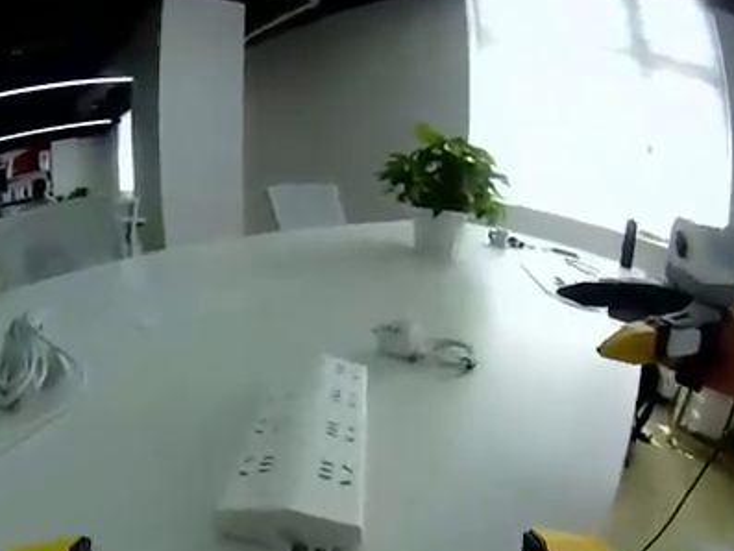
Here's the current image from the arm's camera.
Looking at this photo, what's the depth of the white desk at <152, 342>? [centimeters] A rough figure will do. Digits only.
Answer:
45
Hey, which is nearer the camera, point <8, 426> or point <392, 215>?
Answer:
point <8, 426>
Point <209, 182>: more than 200cm from the lens or not? Return a boolean.
Answer:
True
Under 490cm from the camera, point <152, 82>? Return a boolean.
Answer:
True
Quick one: depth of point <450, 113>? [centimeters] A rough figure will do. Digits only.
Answer:
251
So how far away from us is point <178, 391> in this picture? [centimeters] A rough figure will do. Digits only.
Answer:
35
does point <150, 400> exceed 50cm in distance from the camera
Return a boolean.
Answer:
False
